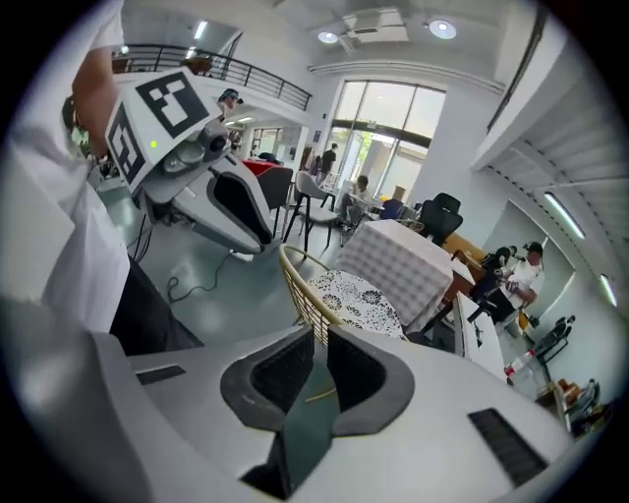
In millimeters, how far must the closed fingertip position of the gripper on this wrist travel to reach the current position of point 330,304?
478

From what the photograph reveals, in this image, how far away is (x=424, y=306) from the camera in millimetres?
729

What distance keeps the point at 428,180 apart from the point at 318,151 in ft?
12.789

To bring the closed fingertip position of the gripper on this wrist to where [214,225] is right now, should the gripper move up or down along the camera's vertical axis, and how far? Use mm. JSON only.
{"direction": "up", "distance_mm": 77}

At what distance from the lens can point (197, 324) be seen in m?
0.684

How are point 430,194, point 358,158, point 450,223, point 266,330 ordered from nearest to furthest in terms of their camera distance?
point 266,330 → point 450,223 → point 430,194 → point 358,158

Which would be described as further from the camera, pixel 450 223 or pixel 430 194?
pixel 430 194

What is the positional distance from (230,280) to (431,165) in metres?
4.881

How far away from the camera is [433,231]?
152.8 centimetres

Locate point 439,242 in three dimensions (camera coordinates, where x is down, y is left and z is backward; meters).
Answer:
(-0.128, -1.556, -1.567)

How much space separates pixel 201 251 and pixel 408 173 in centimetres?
511.0

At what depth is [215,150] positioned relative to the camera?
10.4 centimetres

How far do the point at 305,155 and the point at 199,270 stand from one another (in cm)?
542.0

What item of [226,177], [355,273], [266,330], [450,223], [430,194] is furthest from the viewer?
[430,194]

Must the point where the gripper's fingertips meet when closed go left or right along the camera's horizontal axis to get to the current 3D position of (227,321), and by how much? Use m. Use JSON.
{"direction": "left", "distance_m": 0.544}

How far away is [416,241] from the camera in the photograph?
971 mm

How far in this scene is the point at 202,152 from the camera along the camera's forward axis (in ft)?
0.305

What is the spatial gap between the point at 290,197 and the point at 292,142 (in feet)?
12.906

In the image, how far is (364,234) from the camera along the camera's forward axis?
3.087ft

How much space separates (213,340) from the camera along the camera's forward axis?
0.660 meters

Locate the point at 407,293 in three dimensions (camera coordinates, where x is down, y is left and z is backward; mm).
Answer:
(249, -545, -800)

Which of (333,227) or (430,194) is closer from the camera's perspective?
(333,227)

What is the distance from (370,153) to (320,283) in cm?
395.6

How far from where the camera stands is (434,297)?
2.249 feet

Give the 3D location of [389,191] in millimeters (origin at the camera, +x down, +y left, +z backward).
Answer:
(-1931, -2282, -4210)

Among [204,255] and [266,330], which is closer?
[266,330]

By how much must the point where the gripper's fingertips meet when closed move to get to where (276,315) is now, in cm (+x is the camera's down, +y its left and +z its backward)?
(37.8, 26.8, -83.1)
